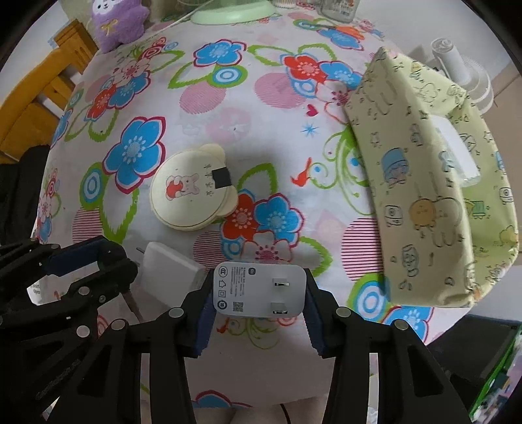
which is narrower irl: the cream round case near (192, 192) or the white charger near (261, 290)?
white charger
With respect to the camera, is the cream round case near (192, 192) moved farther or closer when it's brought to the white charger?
closer
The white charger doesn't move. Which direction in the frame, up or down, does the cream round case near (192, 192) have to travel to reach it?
down
